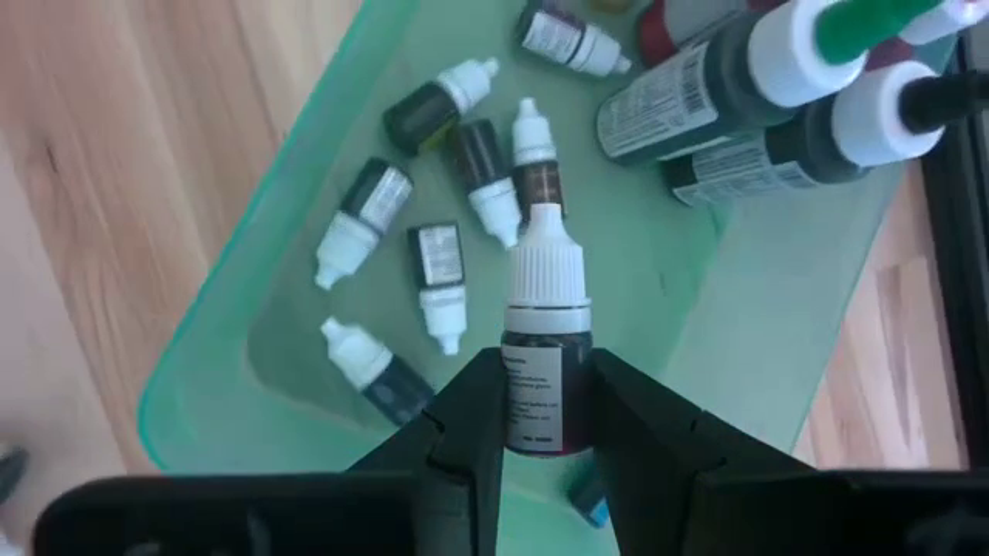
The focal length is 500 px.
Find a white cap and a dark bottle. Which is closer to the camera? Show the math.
White cap: pixel (876, 141), depth ≈ 14.3 cm
Dark bottle: pixel (424, 116), depth ≈ 17.7 cm
Depths: 14.3 < 17.7
Answer: white cap
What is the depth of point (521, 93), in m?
0.206
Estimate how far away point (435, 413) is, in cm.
7.5
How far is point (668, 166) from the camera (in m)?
0.219
